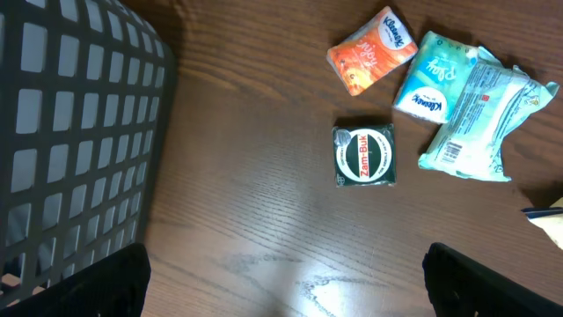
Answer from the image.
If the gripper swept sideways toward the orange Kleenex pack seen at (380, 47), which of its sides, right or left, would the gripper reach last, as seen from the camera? right
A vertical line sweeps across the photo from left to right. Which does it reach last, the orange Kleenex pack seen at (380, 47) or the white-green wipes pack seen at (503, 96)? the white-green wipes pack
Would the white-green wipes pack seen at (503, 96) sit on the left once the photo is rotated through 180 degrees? yes
